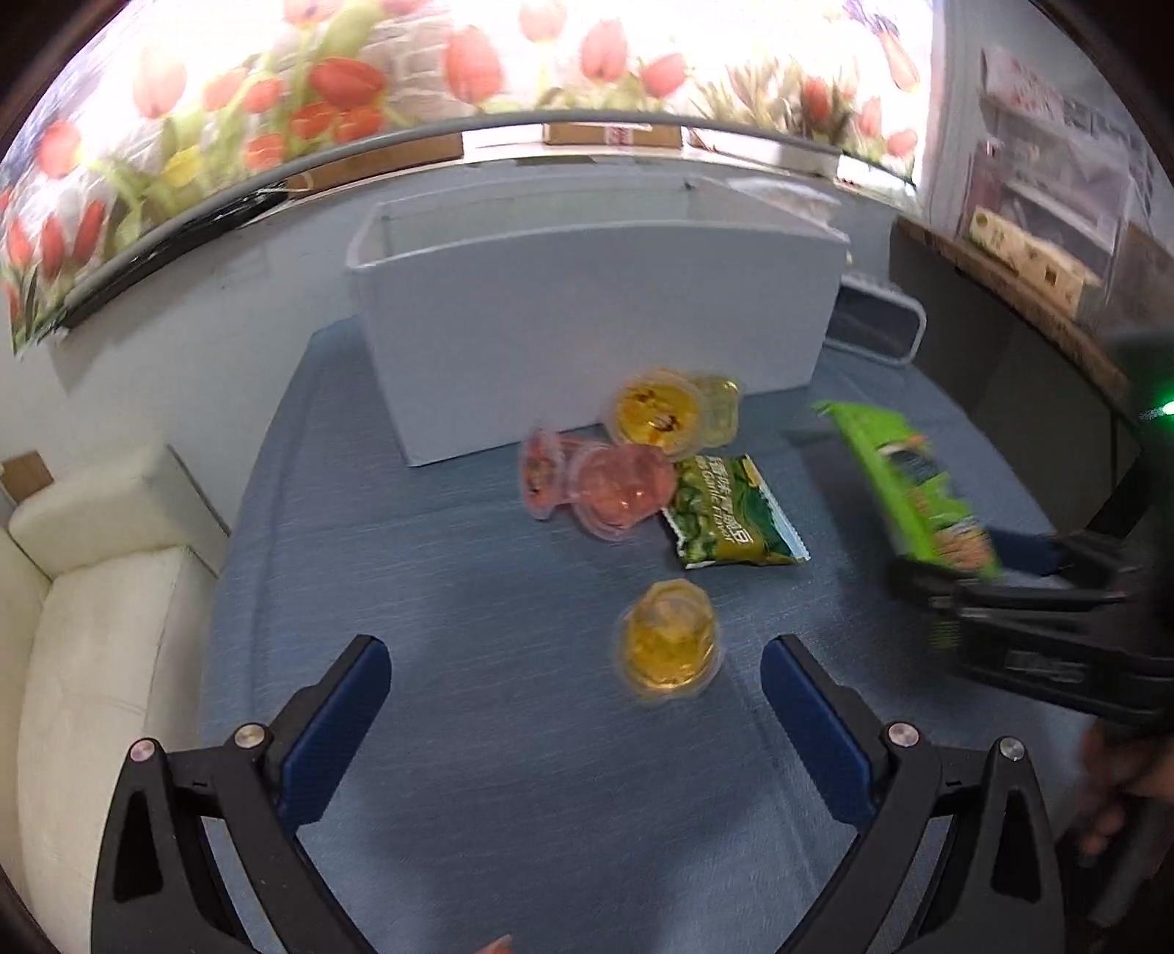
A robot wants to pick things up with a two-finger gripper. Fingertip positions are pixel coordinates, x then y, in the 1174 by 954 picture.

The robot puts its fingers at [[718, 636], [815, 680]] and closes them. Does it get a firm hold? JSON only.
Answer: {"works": false, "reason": "misses"}

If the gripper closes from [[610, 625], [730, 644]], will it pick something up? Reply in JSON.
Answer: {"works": true}

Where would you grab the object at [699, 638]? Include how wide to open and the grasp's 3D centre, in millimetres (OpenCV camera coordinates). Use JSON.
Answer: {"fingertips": [[604, 617], [729, 667]], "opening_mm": 54, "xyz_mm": [34, 53, 169]}

